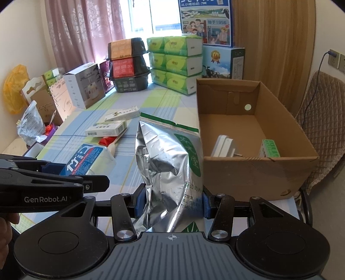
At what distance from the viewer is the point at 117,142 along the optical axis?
0.460m

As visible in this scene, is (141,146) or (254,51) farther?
(254,51)

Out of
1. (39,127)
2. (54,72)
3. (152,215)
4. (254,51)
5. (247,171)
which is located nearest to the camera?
(152,215)

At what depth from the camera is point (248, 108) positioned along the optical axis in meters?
0.491

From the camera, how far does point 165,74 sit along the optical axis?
665 mm

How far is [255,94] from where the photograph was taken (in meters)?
0.447

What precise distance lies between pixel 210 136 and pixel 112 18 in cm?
153.1

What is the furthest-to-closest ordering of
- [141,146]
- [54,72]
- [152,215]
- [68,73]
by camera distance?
[54,72] → [68,73] → [141,146] → [152,215]

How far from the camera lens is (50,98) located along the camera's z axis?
956 millimetres

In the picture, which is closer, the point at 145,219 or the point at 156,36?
the point at 145,219

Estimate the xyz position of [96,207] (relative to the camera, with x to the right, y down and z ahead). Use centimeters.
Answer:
(-4.3, 3.3, 8.0)

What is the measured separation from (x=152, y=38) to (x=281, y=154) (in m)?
0.667

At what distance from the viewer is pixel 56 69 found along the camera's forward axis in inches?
42.89

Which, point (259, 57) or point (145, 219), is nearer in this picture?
point (145, 219)

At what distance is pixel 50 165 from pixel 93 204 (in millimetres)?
129

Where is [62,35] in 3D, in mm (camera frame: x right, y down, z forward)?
(-1255, -1303, 1179)

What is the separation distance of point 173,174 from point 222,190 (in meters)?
0.166

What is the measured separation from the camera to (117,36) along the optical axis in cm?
122.7

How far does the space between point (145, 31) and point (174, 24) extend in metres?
0.317

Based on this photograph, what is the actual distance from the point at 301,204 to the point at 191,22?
0.738 m

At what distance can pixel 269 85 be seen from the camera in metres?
0.703

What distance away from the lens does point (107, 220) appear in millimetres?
284

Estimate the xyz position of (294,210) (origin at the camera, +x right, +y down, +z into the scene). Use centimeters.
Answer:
(25.5, 12.7, 24.9)
